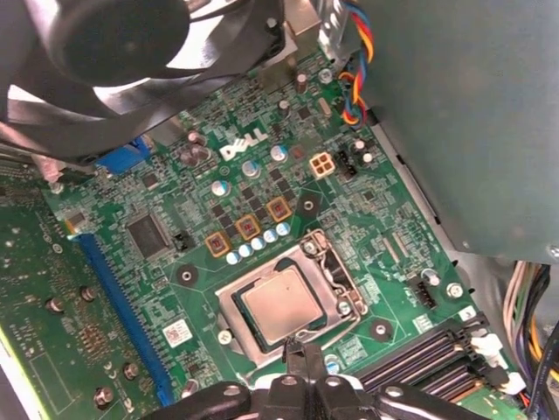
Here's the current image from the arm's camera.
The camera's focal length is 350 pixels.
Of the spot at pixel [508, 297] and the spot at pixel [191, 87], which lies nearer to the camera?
spot at pixel [191, 87]
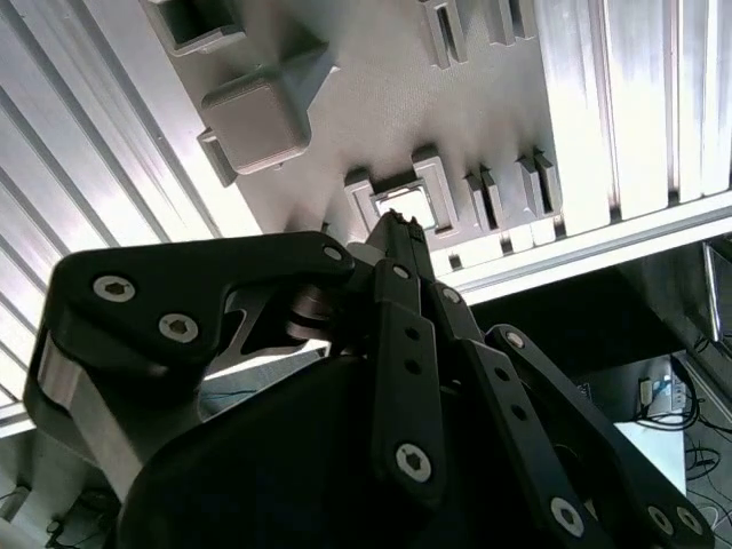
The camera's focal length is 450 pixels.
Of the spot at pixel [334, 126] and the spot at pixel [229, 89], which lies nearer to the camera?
spot at pixel [229, 89]
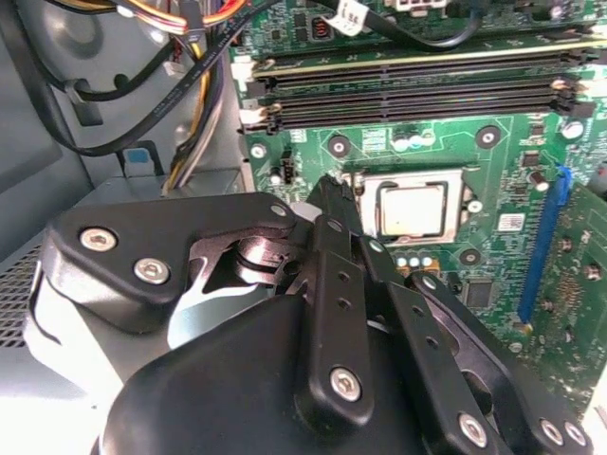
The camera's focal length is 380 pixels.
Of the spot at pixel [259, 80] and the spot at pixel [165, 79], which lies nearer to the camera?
spot at pixel [259, 80]
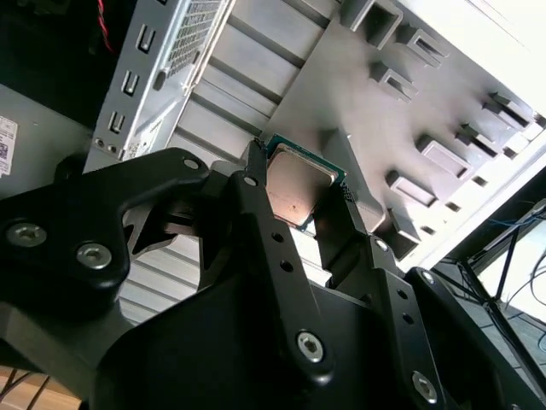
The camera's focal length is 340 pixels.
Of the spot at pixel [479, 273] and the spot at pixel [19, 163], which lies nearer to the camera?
spot at pixel [19, 163]
